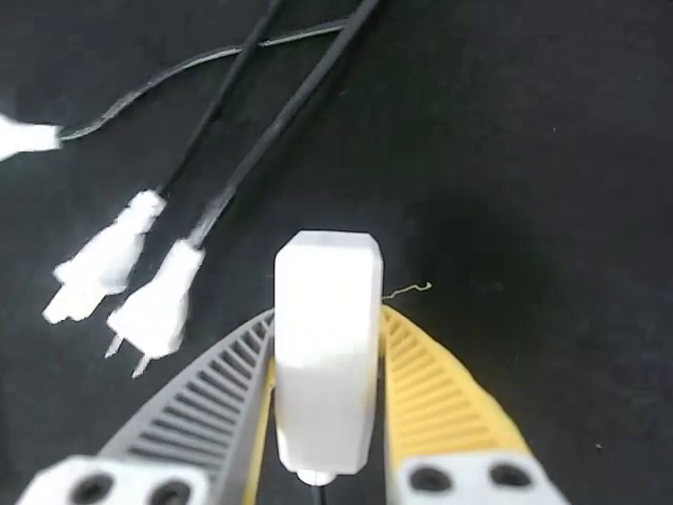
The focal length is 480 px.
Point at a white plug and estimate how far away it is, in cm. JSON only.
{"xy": [97, 273], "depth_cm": 17.3}
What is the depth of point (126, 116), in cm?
19.3
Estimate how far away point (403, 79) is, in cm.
17.5
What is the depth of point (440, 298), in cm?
16.7
